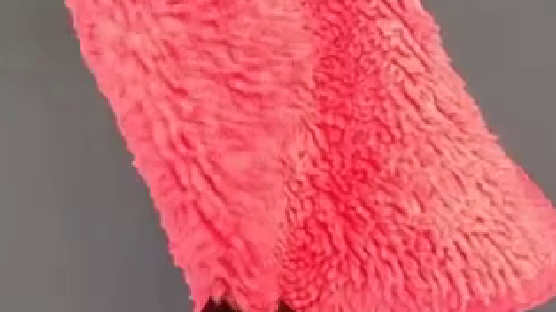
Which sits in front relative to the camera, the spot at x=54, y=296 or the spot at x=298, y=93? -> That would be the spot at x=298, y=93.
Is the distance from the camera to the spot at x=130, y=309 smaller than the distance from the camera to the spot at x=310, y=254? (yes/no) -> No.
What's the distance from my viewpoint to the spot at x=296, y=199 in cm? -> The spot at x=296, y=199 sits about 12.4 cm away.
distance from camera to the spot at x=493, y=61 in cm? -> The spot at x=493, y=61 sits about 15.5 cm away.
